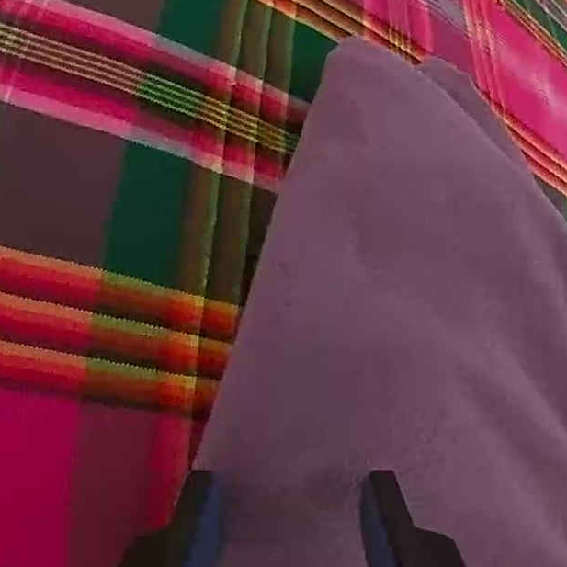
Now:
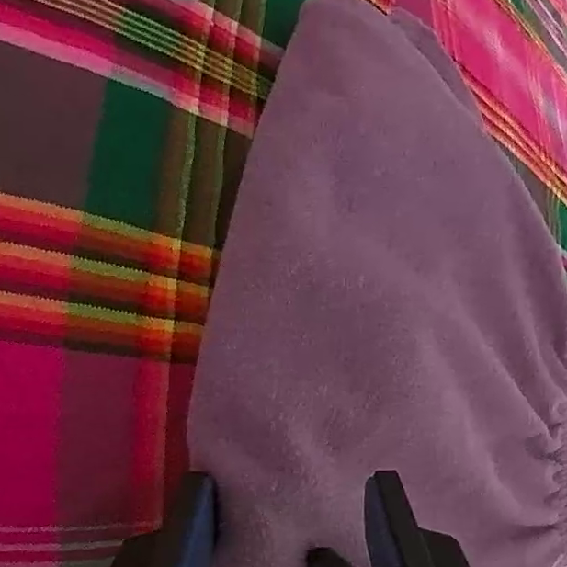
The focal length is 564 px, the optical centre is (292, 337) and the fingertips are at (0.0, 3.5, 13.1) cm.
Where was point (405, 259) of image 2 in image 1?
[443, 312]
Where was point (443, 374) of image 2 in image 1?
[492, 432]
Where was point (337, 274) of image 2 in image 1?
[365, 325]
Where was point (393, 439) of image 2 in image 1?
[434, 496]
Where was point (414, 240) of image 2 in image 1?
[449, 292]
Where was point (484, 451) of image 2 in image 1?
[541, 512]
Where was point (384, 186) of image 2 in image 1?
[417, 237]
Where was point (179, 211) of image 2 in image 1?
[202, 269]
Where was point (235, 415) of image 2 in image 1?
[254, 457]
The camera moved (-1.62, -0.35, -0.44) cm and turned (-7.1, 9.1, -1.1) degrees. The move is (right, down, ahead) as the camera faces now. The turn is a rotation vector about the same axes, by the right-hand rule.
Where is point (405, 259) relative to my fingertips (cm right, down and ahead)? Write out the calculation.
Match in image 1: (443, 312)
Lens distortion: small
Without the rotation = (443, 312) rotated by (7.1, -9.1, 1.1) degrees = (352, 245)
Disparity in x = 352 − 405 = -53 px
Pixels from centre = 352 − 292 = 60 px
Depth = (focal length × move right − pixels from centre × move ahead) ÷ disparity = (564 × (-1.62) − 60 × (-0.44)) ÷ (-53) = (-913.68 − (-26.4)) ÷ (-53) = -887.28 ÷ (-53) = 16.7 cm
Right of the camera = (x − centre x) × depth ÷ focal length = (405 − 292) × 16.7 ÷ 564 = 3.3 cm
Down from the camera = (y − centre y) × depth ÷ focal length = (259 − 337) × 16.7 ÷ 564 = -2.3 cm
Offset = (right, down, depth) − fingertips = (3.3, -2.3, 16.7) − (0.0, 3.5, 13.1) = (3.3, -5.8, 3.6) cm
Between the fingers? no
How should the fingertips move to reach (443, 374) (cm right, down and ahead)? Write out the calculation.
Match in image 1: (492, 432)
Lens distortion: too large to triangulate
Depth ≈ 17.5 cm
Right of the camera = (x − centre x) × depth ÷ focal length = (443 − 292) × 17.5 ÷ 564 = 4.7 cm
Down from the camera = (y − centre y) × depth ÷ focal length = (374 − 337) × 17.5 ÷ 564 = 1.1 cm
Offset = (right, down, depth) − fingertips = (4.7, 1.1, 17.5) − (0.0, 3.5, 13.1) = (4.7, -2.4, 4.4) cm
Between the fingers? no
